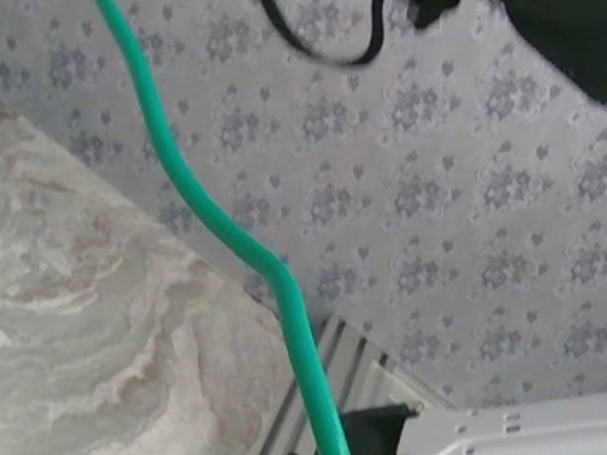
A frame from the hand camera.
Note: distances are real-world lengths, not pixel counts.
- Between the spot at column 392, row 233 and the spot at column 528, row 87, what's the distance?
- about 8 in
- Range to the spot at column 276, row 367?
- about 24 in
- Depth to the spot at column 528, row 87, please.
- about 23 in
